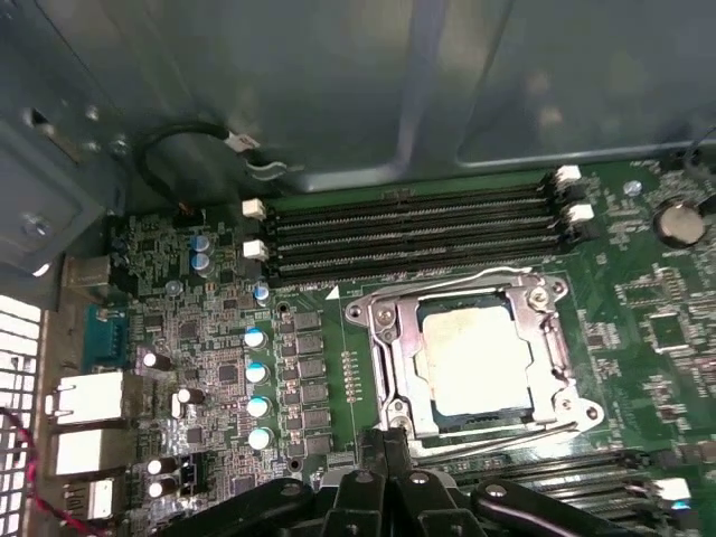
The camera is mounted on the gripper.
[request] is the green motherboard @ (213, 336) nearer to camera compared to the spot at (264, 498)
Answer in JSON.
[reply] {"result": false}
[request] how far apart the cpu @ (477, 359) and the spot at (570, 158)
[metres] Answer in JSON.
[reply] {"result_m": 0.115}
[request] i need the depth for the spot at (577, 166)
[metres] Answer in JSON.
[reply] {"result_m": 0.229}
